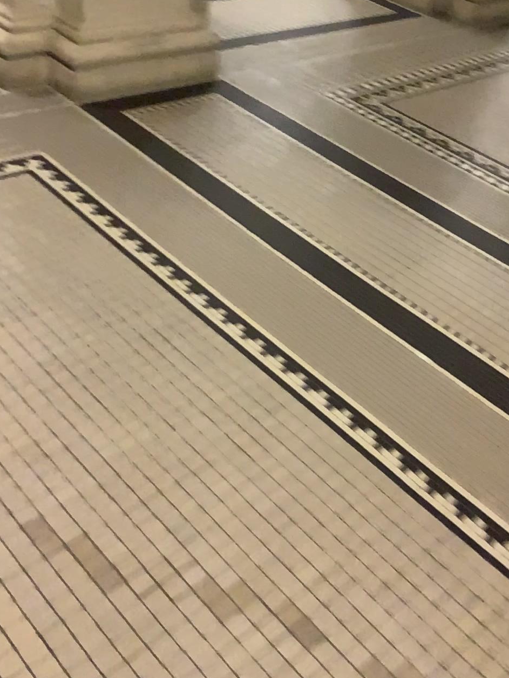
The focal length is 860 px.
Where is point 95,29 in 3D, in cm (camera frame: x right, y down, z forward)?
(-61, -118, 322)

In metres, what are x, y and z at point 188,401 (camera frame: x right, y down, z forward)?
(-0.16, 0.15, 2.06)

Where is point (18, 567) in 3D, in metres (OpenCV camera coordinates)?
(-0.44, 0.42, 1.64)

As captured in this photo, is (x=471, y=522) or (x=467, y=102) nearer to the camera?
(x=471, y=522)

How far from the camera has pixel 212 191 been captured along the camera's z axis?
9.41 ft

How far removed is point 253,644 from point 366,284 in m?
1.24

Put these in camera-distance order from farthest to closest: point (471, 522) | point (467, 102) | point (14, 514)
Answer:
point (467, 102)
point (471, 522)
point (14, 514)

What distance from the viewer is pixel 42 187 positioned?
2.74 meters

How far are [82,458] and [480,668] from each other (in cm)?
89

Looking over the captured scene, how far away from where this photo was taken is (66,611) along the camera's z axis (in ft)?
5.20

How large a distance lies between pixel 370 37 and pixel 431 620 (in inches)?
137

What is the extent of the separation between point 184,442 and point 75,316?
0.52 metres

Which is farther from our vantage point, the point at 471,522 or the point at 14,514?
the point at 471,522

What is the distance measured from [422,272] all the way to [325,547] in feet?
3.73

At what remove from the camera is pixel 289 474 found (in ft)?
6.29

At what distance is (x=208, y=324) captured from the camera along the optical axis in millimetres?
2298

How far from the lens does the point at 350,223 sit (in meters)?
2.83

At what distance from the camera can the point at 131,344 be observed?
2191 millimetres

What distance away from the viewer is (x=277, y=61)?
12.9 ft

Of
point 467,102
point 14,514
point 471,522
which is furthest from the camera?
point 467,102

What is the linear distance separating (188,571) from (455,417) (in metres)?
0.80

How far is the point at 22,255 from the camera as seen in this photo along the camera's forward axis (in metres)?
2.43
